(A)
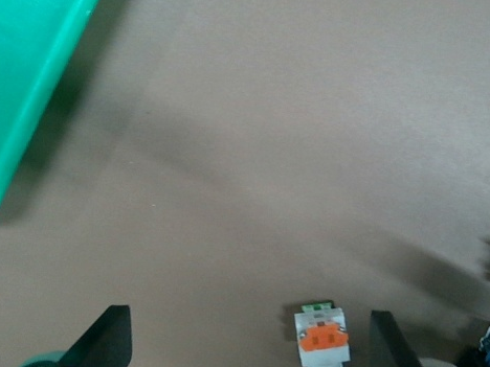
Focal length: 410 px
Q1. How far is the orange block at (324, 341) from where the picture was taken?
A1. Roughly 29.6 centimeters.

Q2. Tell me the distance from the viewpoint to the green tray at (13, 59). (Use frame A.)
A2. It's about 27.0 centimeters away.

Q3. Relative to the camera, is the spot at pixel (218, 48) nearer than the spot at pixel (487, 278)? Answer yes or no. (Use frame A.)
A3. yes

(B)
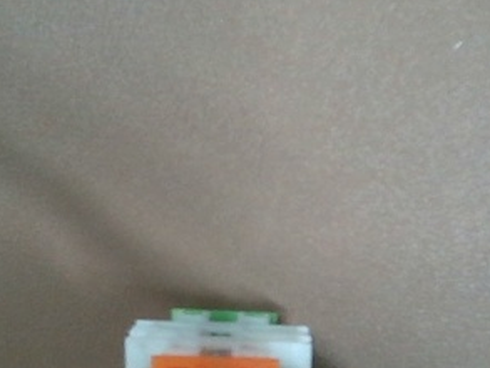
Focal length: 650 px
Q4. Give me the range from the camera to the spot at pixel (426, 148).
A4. The camera is 13.7 centimeters from the spot at pixel (426, 148).

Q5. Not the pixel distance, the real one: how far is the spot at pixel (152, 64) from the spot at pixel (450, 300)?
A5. Just about 8.1 centimeters.

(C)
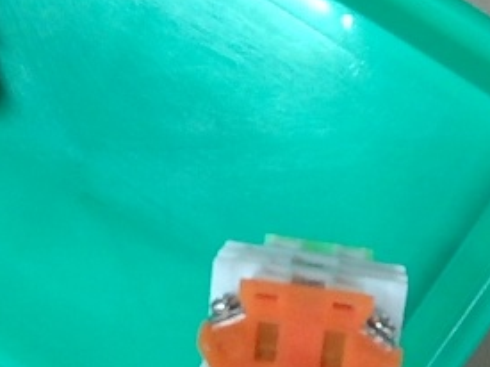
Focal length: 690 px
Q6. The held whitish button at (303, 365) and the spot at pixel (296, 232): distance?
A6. About 14.7 centimeters, straight-line.

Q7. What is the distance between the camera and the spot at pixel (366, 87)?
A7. Roughly 25.2 centimeters.

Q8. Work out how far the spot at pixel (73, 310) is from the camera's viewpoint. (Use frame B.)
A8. Maybe 14.4 centimeters.

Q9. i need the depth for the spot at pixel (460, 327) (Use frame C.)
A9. I'd estimate 23.0 centimeters.

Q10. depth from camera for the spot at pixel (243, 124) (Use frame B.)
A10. Estimated at 13.8 centimeters.

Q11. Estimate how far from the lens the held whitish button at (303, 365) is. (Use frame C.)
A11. Looks like 12.3 centimeters.

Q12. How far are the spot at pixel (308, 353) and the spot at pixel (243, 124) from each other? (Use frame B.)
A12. Approximately 4.9 centimeters.

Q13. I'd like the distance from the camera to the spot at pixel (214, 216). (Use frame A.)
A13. The spot at pixel (214, 216) sits about 30.0 centimeters away.

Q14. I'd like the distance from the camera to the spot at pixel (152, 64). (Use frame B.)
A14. Maybe 13.7 centimeters.

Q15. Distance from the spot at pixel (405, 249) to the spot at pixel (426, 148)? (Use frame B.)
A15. 2.2 centimeters or so.

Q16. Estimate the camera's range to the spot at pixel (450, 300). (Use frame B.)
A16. About 14.1 centimeters.

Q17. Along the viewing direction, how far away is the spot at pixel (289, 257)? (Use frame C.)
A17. Somewhere near 13.8 centimeters.

